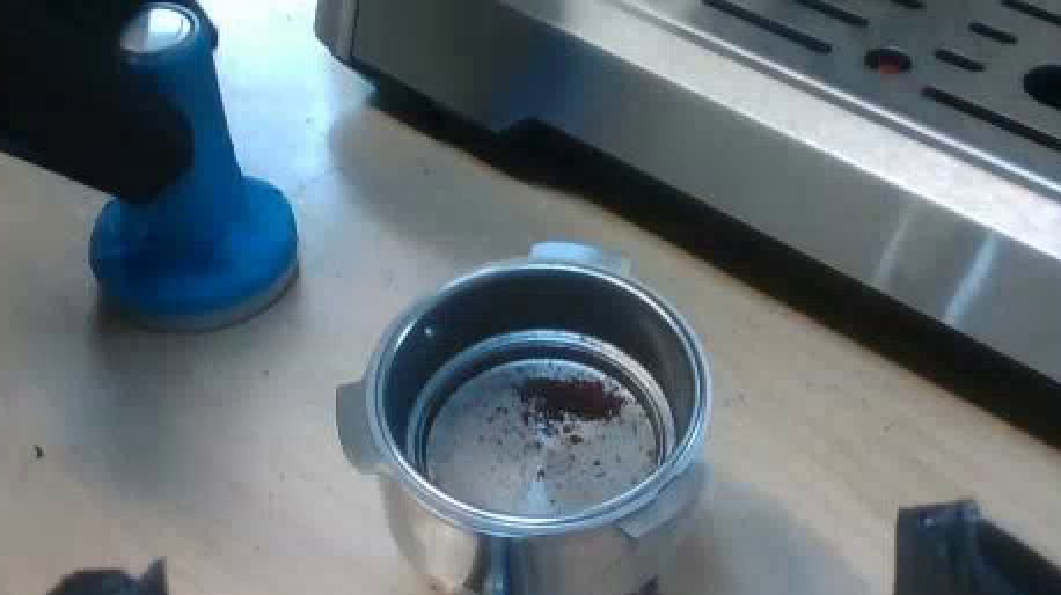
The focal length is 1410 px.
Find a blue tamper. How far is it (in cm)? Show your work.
Position in the image: (195, 260)
Edges: (193, 15), (193, 329)
Size in pixels = 329 - 15 = 314 px
Actual size ≈ 7.5 cm
Distance = focal length * actual size / size in pixels = 1410 * 7.5 / 314 = 33.7 cm
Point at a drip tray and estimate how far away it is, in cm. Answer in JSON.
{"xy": [962, 93], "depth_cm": 32.2}
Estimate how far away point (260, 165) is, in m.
0.40
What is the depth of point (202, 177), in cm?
33.6
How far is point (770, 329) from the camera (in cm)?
34.8
